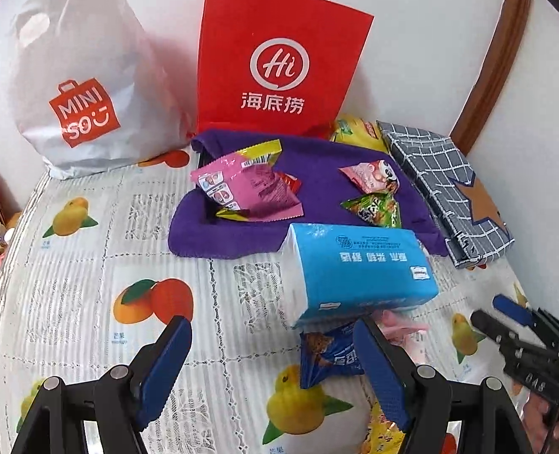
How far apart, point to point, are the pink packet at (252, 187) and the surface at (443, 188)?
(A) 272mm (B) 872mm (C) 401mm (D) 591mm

C

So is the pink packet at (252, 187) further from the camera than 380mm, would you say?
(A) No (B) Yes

A

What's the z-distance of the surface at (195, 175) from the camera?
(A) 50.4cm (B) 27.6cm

B

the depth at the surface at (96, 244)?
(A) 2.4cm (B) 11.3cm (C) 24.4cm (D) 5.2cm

C

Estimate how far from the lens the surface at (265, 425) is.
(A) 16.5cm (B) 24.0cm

A

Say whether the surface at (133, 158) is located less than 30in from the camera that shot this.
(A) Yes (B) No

A

